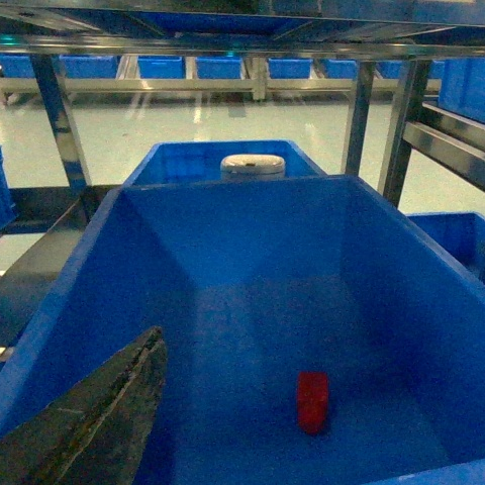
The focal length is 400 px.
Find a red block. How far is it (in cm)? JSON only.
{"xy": [312, 383], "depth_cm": 41.5}
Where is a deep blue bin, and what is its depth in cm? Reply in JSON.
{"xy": [274, 280], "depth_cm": 65.7}
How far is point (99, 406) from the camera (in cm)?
7.2
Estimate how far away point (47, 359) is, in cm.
27.0
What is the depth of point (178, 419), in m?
0.424
